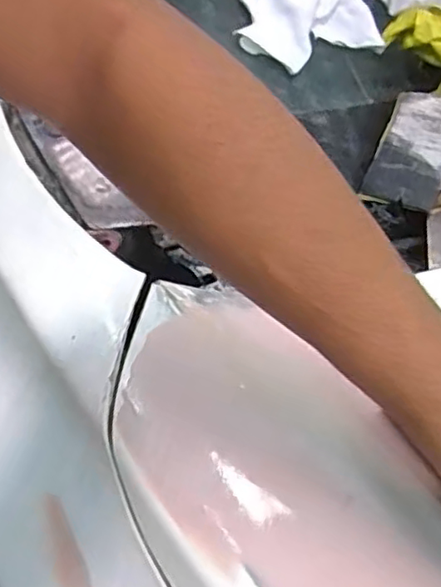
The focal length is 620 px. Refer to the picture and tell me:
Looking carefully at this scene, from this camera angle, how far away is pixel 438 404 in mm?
257

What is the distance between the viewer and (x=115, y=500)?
37.5 centimetres

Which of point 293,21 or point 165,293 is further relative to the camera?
point 293,21

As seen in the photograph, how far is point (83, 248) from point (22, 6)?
237 millimetres

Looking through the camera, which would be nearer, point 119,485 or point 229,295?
point 119,485

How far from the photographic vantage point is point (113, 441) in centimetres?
37.5

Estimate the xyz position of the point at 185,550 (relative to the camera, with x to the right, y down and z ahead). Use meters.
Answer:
(-0.018, 0.137, 0.335)

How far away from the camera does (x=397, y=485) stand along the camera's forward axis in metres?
0.35

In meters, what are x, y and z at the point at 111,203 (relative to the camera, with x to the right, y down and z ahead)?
(-0.086, -0.072, 0.513)

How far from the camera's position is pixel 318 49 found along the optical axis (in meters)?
0.60

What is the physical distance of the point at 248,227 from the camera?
251 mm

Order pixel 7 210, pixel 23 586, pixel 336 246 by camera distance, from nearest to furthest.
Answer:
pixel 336 246
pixel 23 586
pixel 7 210

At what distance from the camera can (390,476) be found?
351mm

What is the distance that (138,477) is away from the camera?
0.36 metres

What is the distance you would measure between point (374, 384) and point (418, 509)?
117 mm

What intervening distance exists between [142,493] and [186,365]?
0.08 meters

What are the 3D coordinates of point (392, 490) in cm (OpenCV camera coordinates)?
(9.8, 11.3, 34.6)

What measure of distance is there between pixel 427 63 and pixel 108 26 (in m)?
0.46

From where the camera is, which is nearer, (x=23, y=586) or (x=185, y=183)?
(x=185, y=183)

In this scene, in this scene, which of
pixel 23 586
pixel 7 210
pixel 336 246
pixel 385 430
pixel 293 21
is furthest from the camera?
pixel 293 21

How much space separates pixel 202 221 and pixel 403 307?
9.3cm

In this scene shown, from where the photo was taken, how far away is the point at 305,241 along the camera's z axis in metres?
0.25

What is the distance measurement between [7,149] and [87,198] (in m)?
0.07
